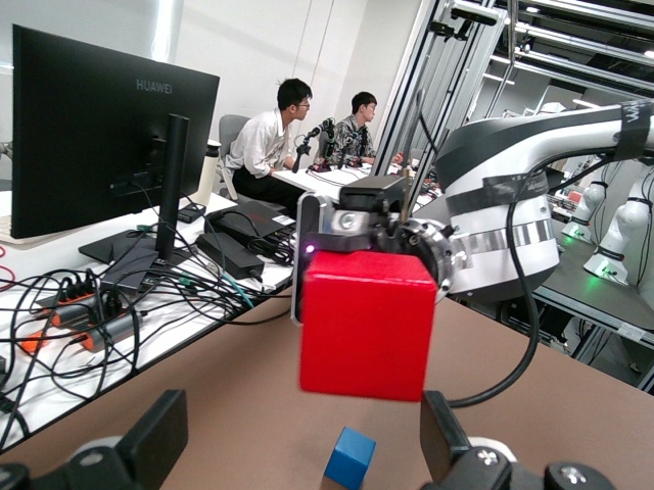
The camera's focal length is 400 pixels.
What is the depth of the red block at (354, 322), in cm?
19.7
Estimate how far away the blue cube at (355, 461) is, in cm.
50.5
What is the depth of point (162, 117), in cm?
87.6
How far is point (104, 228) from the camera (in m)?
1.006
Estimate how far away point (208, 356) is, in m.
0.668
